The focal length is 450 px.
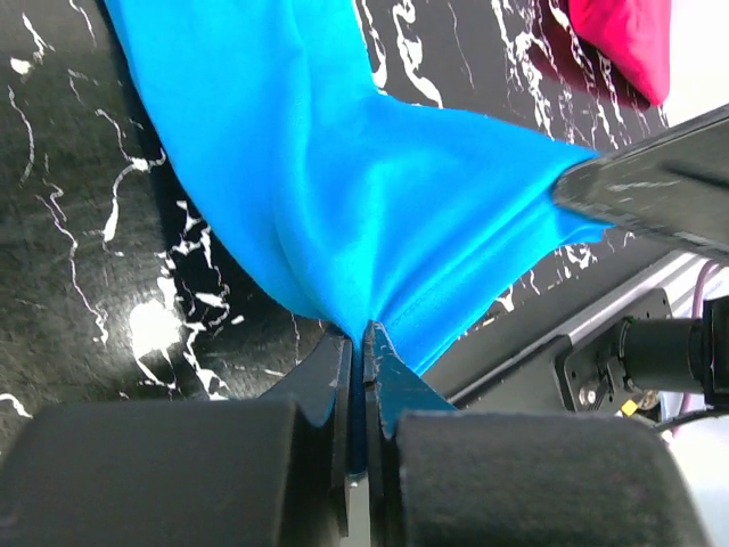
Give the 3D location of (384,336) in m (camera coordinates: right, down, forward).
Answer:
(0.005, 0.017, 0.125)

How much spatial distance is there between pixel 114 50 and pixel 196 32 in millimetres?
38

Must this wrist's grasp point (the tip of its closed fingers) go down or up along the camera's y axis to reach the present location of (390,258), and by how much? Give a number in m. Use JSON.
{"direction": "up", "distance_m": 0.026}

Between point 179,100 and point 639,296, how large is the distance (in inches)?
17.41

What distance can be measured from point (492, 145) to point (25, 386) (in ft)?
0.69

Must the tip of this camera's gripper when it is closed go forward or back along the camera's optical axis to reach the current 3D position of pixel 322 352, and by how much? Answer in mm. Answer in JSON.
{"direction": "back", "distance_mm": 39}

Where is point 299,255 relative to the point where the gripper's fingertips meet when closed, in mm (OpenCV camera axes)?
(-21, -27, 6)

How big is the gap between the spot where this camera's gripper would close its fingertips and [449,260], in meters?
0.04

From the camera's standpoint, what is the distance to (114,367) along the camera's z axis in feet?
0.62

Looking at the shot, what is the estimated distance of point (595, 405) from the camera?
362 mm

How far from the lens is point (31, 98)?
18.5 centimetres

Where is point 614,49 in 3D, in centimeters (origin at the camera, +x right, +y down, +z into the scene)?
(24.6, -22.6, 43.4)

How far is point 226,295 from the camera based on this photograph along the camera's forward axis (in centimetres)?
22.0

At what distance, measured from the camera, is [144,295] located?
0.20m

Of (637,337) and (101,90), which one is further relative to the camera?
(637,337)

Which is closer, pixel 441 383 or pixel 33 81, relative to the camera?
pixel 441 383

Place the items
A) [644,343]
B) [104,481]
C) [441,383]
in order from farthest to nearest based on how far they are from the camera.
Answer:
[644,343]
[441,383]
[104,481]

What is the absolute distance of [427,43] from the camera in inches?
12.64

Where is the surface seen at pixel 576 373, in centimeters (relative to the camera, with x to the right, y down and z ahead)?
(16.9, 7.7, 35.5)

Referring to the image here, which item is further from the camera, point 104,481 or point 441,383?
point 441,383

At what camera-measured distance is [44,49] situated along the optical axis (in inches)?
7.48

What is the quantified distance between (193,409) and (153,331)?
18.2 cm

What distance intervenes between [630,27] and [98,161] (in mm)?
463

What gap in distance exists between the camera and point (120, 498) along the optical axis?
0.03 metres

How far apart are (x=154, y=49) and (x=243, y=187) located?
82 mm

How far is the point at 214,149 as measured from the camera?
20.2 centimetres

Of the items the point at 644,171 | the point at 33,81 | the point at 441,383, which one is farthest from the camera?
the point at 33,81
